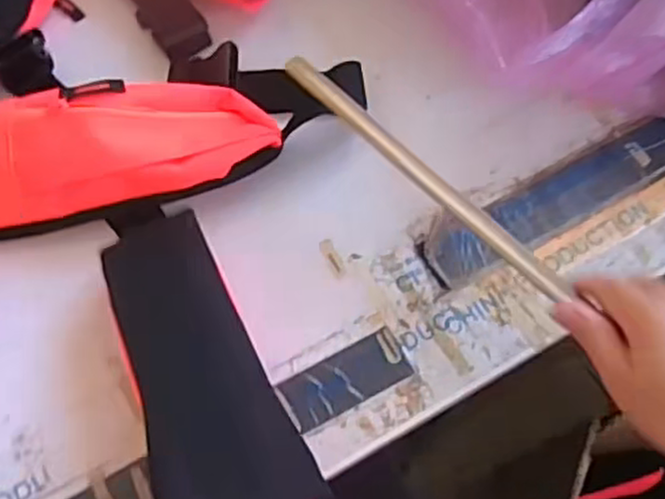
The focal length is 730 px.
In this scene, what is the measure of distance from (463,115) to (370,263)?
0.146 m

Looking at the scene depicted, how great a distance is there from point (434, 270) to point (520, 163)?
11.2cm

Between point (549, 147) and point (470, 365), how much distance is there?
18.6 cm

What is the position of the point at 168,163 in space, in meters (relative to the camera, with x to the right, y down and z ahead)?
(-0.116, -0.061, 0.515)

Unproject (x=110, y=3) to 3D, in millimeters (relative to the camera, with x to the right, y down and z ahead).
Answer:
(-192, -212, 625)

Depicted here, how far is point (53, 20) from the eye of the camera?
0.617 m

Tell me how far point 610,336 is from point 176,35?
1.331 ft

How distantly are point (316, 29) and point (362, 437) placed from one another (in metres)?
0.340

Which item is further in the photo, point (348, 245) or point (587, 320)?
point (348, 245)

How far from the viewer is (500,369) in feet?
1.637

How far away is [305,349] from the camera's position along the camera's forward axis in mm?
505

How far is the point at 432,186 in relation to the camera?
0.491 m

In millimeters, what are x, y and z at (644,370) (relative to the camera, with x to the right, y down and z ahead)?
(170, 66, 401)

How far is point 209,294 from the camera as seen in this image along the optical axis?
472 mm

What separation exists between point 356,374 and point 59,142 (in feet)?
0.857

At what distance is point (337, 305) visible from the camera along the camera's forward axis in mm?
518

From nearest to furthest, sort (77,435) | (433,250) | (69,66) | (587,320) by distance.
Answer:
(587,320)
(77,435)
(433,250)
(69,66)

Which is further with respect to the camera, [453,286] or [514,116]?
[514,116]

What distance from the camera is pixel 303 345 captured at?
0.505 metres

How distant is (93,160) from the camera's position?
0.508 m

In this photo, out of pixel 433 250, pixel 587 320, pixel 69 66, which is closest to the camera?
pixel 587 320

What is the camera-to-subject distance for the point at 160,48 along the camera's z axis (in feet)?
1.967

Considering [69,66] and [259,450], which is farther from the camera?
[69,66]
